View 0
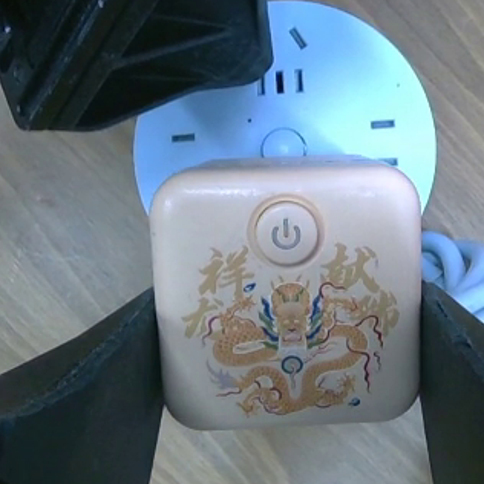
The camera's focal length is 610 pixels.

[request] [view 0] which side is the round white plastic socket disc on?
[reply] right
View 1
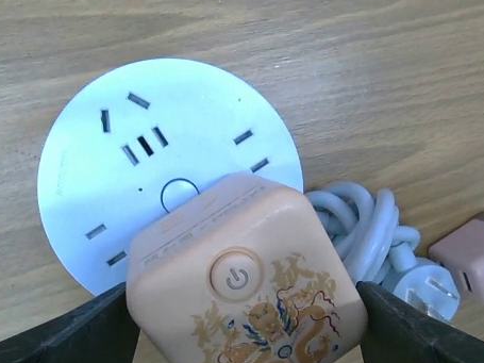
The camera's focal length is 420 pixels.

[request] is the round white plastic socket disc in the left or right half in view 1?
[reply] left
